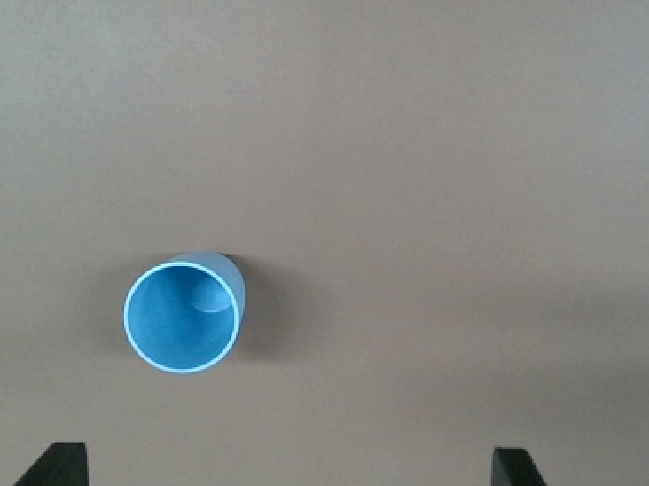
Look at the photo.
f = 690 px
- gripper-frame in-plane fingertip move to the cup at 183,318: Left by 11.0 centimeters, then down by 6.8 centimeters
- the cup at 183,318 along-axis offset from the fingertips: 37.4 centimeters
